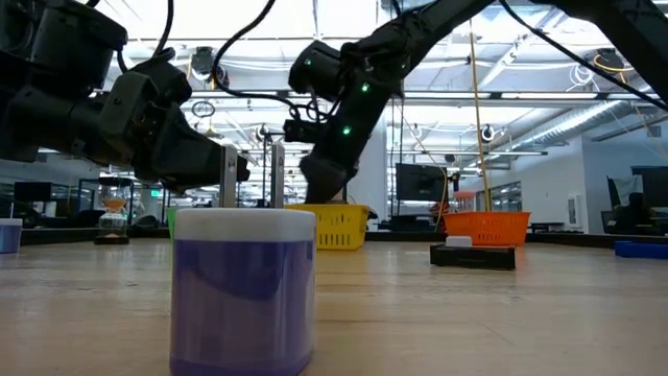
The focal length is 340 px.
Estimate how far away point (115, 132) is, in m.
0.234
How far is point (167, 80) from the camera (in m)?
0.320
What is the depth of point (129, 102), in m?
0.240
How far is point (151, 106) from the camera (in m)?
0.284
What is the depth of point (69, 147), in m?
0.293
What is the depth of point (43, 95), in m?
0.298
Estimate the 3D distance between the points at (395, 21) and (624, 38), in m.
0.274
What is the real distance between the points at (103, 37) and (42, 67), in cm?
5.9
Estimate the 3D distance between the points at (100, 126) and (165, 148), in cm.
6.1
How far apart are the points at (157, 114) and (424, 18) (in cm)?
33.9
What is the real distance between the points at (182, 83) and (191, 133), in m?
0.078
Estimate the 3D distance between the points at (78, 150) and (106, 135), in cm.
9.0
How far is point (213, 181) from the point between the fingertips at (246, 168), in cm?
4.0
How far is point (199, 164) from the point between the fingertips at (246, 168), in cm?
4.8
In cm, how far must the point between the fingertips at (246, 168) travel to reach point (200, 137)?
5.3
